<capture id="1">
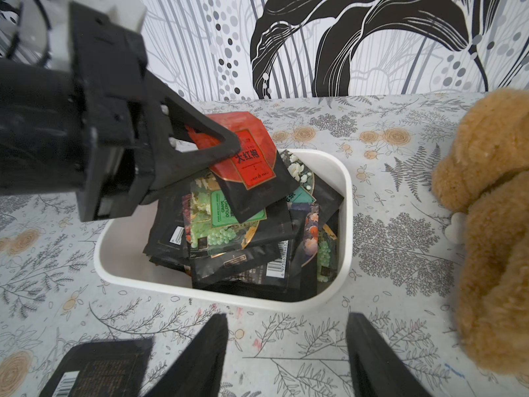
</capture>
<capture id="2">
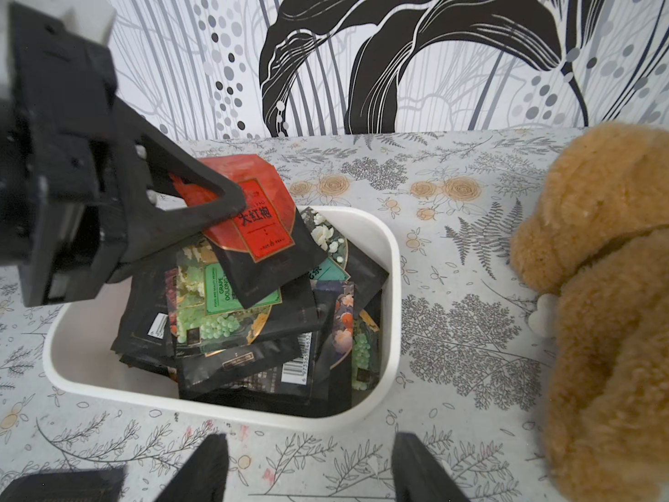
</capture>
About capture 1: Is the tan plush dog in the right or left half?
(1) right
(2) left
1
